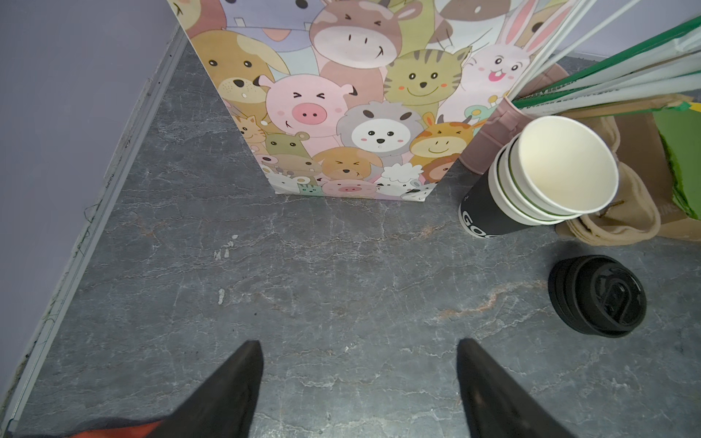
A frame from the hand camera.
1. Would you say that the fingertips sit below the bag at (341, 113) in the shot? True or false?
True
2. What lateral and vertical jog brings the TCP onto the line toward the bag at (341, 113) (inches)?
left: 0.3, up: 2.7
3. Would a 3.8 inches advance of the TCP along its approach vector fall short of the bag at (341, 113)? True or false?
True
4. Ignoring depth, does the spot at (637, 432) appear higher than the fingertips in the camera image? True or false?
False
